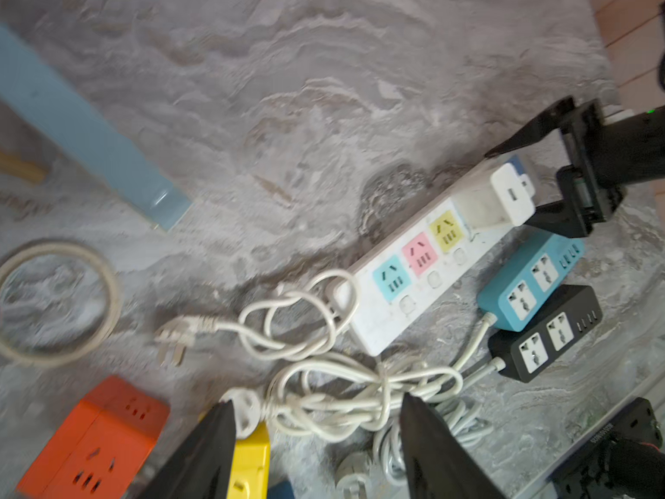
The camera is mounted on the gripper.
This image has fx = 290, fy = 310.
Is it the blue power strip seen at [536, 269] or the white power strip seen at [409, 269] that is farther from the gripper's fingertips?

The blue power strip.

Looking at the image, are the gripper's fingertips to the left or to the right of the black plug?

Left.

Which way, up or down in the image, would the black plug have to slide to end up at the bare yellow outlet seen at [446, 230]?

Up.

The gripper should back off from the bare yellow outlet; which way should it move sideways?

Left.

